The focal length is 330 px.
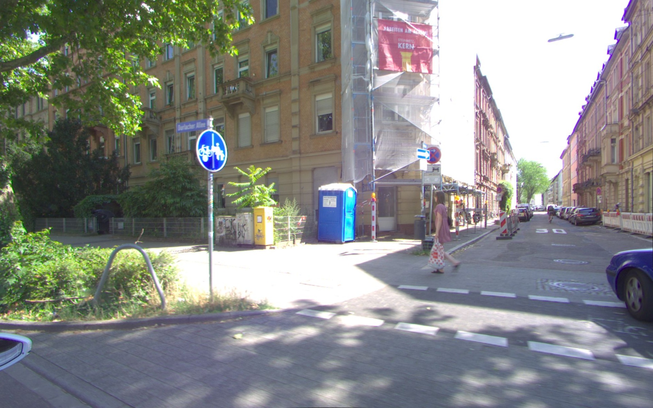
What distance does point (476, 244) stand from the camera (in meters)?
15.3

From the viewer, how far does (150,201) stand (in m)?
15.2

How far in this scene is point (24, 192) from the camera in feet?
72.9

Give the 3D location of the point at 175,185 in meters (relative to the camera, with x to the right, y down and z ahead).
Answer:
(-6.58, -1.02, 14.49)

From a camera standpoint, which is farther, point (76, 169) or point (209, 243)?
point (76, 169)

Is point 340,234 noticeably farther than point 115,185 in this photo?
No

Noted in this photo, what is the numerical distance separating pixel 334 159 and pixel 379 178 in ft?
8.08

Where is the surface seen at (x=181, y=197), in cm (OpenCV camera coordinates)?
(-703, -62, 1607)

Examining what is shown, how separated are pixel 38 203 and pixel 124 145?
27.4ft

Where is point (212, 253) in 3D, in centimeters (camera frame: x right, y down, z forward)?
(-363, 131, 1056)

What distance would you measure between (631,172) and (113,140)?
43721mm

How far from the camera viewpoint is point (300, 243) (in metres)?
12.4

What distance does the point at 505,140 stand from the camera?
67.0 meters

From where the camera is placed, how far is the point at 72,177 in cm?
2310

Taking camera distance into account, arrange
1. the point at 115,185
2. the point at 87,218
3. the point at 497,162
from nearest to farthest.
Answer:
the point at 87,218, the point at 115,185, the point at 497,162

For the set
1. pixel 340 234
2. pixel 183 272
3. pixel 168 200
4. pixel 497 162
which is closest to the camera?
pixel 183 272

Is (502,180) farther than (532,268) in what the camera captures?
Yes

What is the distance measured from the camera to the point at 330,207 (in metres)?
13.0

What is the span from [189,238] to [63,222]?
50.1ft

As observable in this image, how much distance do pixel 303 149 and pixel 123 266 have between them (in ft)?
44.0

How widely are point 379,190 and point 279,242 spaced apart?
7.20 m

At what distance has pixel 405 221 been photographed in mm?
16931

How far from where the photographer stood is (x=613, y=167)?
3123cm
